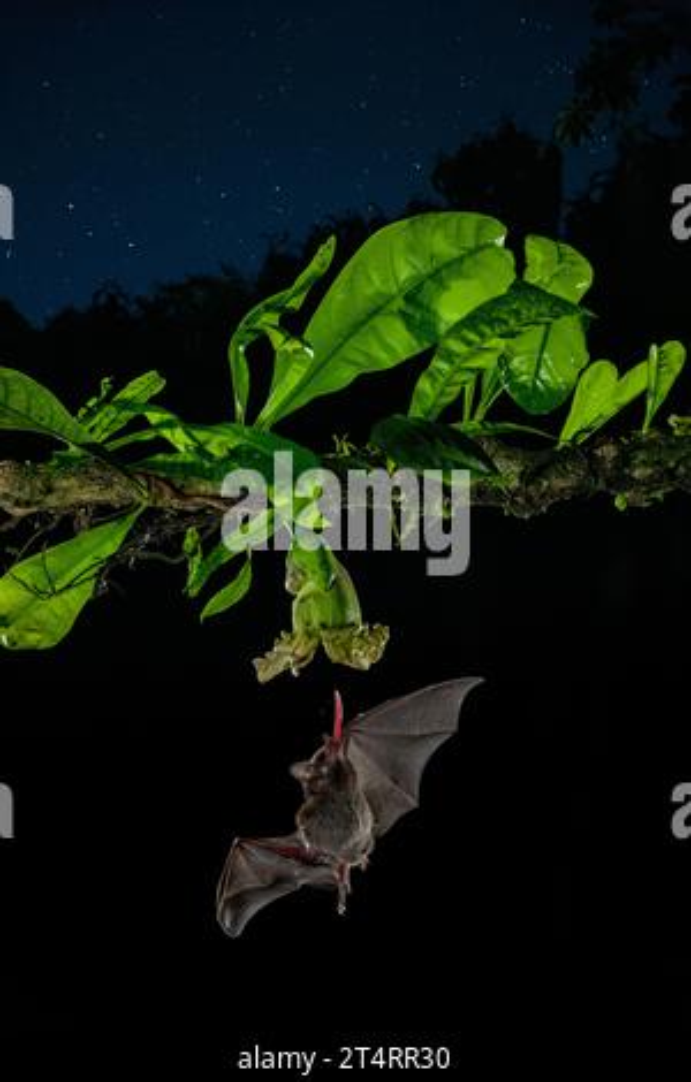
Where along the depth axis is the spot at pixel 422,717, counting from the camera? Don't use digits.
one hundred twelve centimetres
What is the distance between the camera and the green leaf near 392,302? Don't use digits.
ninety centimetres
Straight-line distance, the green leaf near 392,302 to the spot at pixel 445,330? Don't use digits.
three centimetres
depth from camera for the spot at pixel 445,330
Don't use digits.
ninety-one centimetres
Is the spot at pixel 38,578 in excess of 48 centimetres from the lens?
yes
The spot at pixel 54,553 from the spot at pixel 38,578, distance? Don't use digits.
two centimetres
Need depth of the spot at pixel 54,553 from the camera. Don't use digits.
ninety-five centimetres
